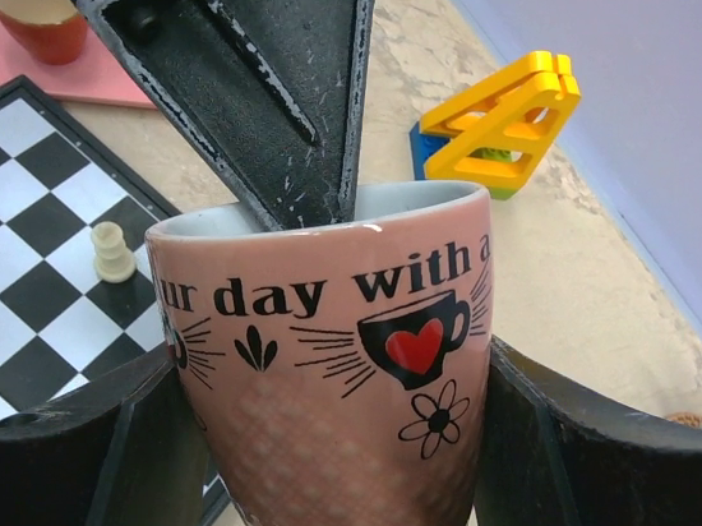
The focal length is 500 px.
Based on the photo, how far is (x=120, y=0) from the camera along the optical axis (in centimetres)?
10.2

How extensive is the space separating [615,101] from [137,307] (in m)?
0.49

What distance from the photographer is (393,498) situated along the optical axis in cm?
8.8

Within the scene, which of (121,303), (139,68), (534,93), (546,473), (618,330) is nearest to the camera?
(546,473)

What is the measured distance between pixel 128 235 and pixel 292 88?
0.27 m

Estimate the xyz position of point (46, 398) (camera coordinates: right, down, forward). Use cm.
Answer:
(-18.3, 8.1, 29.4)

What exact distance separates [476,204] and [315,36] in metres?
0.06

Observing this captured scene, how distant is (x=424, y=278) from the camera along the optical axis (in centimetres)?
7.8

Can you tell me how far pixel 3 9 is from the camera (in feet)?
1.11

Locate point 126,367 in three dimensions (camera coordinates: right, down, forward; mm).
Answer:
(-46, 21, 102)

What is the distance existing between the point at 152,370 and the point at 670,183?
54.9 cm

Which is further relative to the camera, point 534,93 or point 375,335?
point 534,93

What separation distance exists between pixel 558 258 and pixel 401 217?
1.470 ft

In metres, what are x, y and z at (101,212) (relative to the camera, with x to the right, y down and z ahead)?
(-0.174, -0.035, 0.345)

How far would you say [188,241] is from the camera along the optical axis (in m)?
0.08

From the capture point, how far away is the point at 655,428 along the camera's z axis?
67 mm

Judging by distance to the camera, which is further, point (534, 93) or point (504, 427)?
point (534, 93)

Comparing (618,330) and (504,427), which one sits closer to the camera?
(504,427)

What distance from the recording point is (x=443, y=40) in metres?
0.54

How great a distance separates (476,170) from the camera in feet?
1.43

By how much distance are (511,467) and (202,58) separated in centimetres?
10.9

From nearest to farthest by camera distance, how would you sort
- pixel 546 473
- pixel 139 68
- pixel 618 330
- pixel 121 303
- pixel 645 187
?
1. pixel 546 473
2. pixel 139 68
3. pixel 121 303
4. pixel 618 330
5. pixel 645 187

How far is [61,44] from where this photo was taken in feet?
1.21
